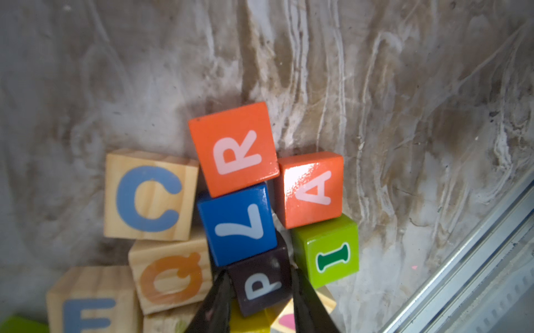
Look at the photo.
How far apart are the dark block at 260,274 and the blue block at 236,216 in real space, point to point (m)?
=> about 0.030 m
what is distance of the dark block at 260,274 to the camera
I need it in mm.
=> about 88 mm
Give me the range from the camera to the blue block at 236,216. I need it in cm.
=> about 7.9 cm
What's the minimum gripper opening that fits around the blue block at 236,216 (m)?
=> about 0.028 m
